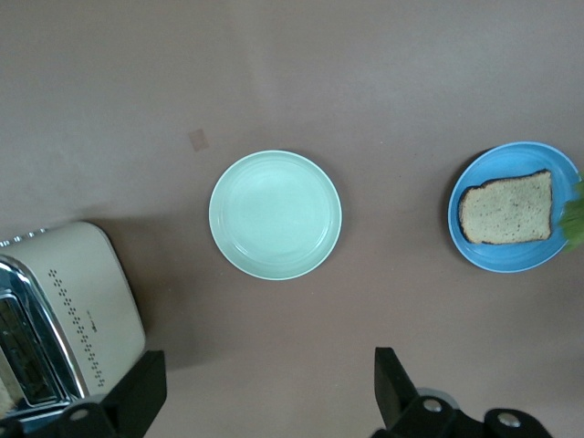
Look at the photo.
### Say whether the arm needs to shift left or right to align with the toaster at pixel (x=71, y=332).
left

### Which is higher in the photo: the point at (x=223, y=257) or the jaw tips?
the point at (x=223, y=257)

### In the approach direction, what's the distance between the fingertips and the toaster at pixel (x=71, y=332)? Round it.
approximately 26 centimetres

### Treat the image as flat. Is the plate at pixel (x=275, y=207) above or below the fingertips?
above

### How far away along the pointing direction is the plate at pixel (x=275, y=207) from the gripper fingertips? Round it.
approximately 39 centimetres

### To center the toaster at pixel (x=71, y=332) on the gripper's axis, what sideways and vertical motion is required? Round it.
left: 26 centimetres; down: 9 centimetres

